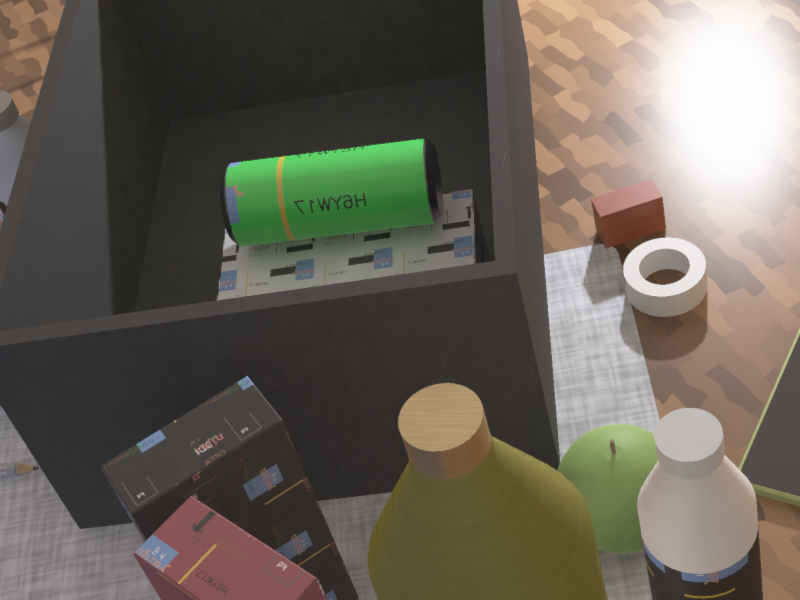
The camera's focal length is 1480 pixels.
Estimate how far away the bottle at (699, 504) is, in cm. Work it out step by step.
Actual size ≈ 5.4 cm
Endpoints: (638, 509), (756, 501)
Apparent size = √((756 - 638)² + (509 - 501)²) = 118 px
Distance from the camera = focal length × actual size / apparent size = 1480 × 5.4 / 118 = 67.7 cm
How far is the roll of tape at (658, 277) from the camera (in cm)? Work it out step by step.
Actual size ≈ 5.0 cm
Endpoints: (625, 281), (706, 273)
Apparent size = √((706 - 625)² + (281 - 273)²) = 81 px
Distance from the camera = focal length × actual size / apparent size = 1480 × 5.0 / 81 = 91.4 cm
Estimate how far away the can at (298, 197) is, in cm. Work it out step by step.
Actual size ≈ 13.6 cm
Endpoints: (221, 207), (440, 179)
Apparent size = √((440 - 221)² + (207 - 179)²) = 221 px
Distance from the camera = focal length × actual size / apparent size = 1480 × 13.6 / 221 = 91.1 cm
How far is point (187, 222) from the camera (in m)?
1.090
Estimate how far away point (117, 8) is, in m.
1.091
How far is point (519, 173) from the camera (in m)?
0.868
